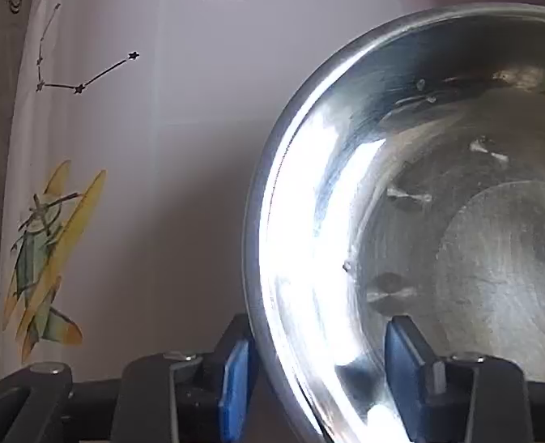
[request] the depth at the steel basin at 526,220? No need to be exact. Tell me briefly.
[reply] Close to 18 centimeters.
[request] Not the pixel distance, the real one: how far is the point at 92,57 from the point at 14,442? No need to be exact. Tell me briefly.
[reply] Straight line: 19 centimeters.
[request] I'd like the distance from the camera to the point at 92,57. No need to be exact. Tell me briefly.
[reply] Close to 24 centimeters.
[request] please estimate depth for the point at 452,315
No need to be exact. Tell me briefly.
[reply] 17 centimeters.
